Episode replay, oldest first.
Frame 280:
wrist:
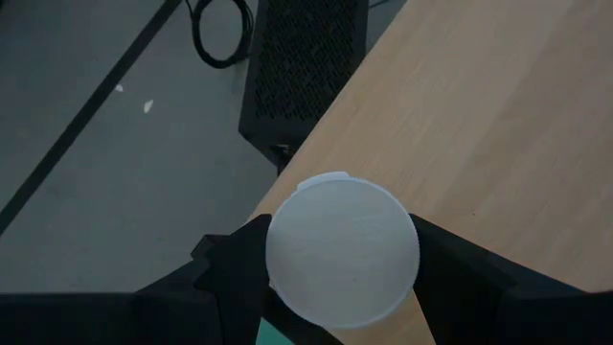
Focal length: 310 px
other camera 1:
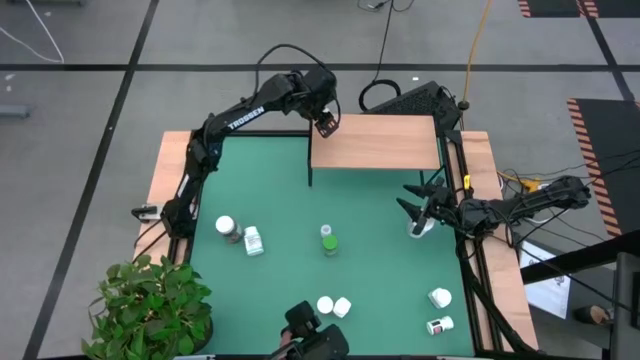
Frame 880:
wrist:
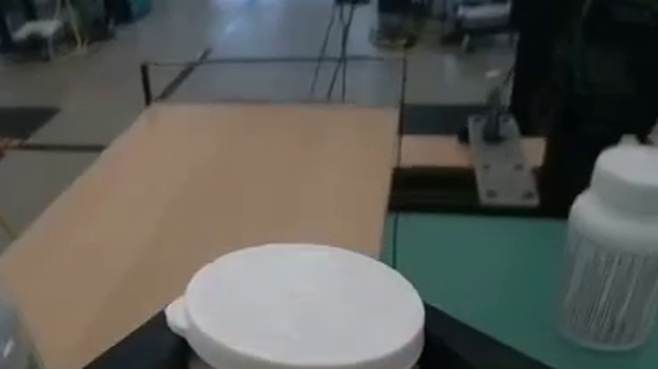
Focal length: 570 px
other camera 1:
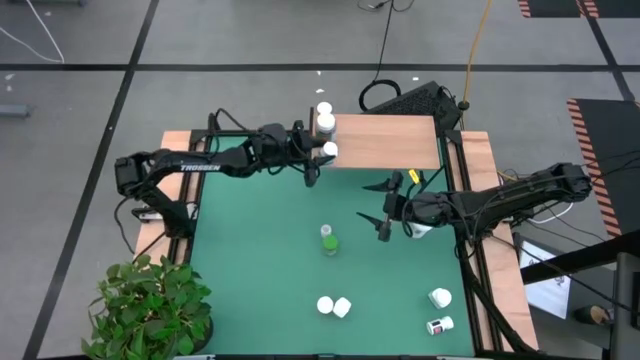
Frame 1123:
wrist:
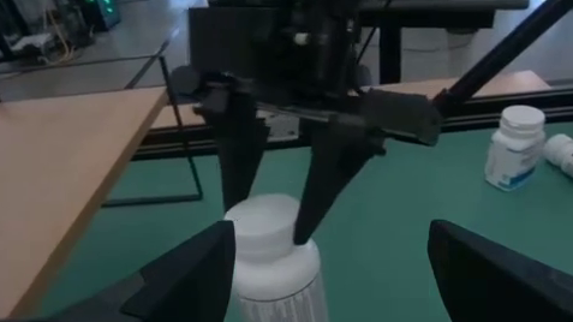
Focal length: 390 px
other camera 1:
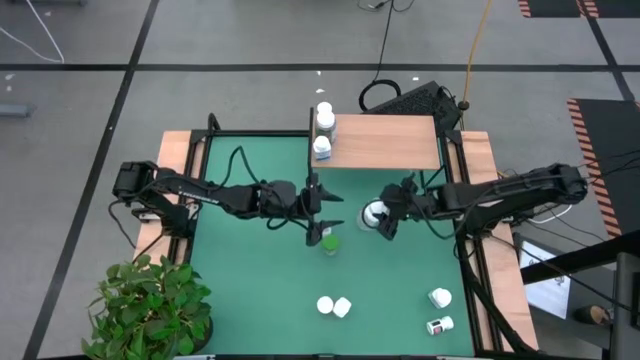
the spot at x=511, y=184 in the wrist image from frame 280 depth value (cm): 14.4
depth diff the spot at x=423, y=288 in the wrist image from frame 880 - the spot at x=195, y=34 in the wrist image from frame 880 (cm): -347.9
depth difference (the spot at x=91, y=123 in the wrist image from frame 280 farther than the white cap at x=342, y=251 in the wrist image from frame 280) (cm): 127.6
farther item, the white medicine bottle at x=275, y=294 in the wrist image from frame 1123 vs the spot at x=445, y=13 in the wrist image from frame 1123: spot at x=445, y=13 in the wrist image from frame 1123
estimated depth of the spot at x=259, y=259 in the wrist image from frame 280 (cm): 8.6
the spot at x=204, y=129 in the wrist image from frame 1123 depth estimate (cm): 58.2
